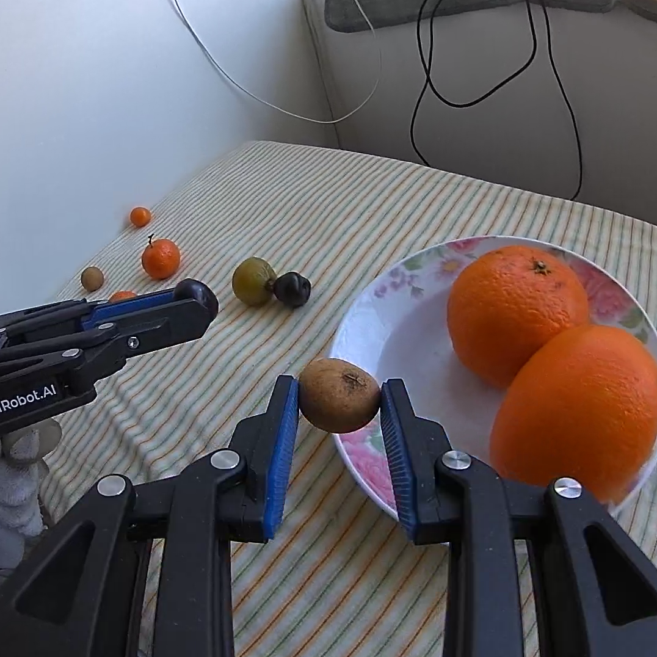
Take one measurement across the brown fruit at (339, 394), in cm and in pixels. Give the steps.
True size ≈ 2.4 cm
Edges: (339, 359), (339, 433)
Apparent size = 433 - 359 = 74 px
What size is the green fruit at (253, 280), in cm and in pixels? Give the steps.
True size ≈ 3.4 cm
Edges: (247, 304), (259, 258)
Apparent size = √((259 - 247)² + (304 - 258)²) = 48 px
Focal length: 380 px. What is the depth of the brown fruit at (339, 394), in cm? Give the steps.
Depth = focal length · true size / apparent size = 380 · 2.4 / 74 = 12.3 cm
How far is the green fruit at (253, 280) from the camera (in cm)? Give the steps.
Depth = focal length · true size / apparent size = 380 · 3.4 / 48 = 26.9 cm
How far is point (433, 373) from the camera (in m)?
0.197
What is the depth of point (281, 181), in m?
0.395
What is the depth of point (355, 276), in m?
0.271
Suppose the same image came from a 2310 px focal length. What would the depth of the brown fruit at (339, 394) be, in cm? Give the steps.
Depth = focal length · true size / apparent size = 2310 · 2.4 / 74 = 74.9 cm
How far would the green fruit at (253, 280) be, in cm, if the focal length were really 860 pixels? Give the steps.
Depth = focal length · true size / apparent size = 860 · 3.4 / 48 = 60.9 cm
